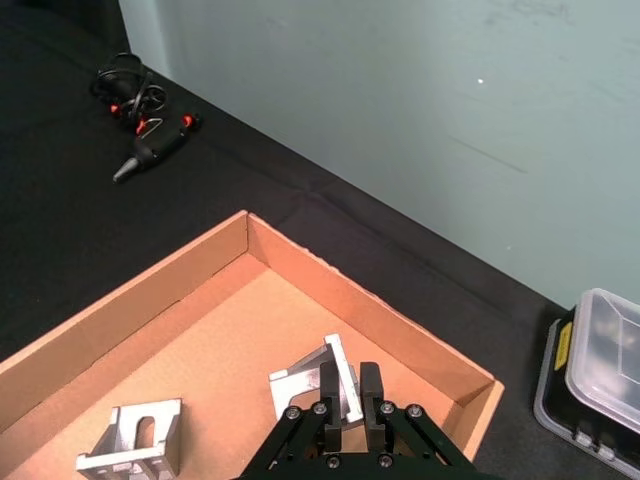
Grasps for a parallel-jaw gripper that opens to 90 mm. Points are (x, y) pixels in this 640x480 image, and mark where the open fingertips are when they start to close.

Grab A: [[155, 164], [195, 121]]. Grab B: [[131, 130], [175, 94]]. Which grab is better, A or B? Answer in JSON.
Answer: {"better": "B", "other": "slips"}

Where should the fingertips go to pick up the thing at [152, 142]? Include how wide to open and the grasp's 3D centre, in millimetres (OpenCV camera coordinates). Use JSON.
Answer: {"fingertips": [[121, 129], [182, 94]], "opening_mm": 88, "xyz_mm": [-163, -129, 388]}

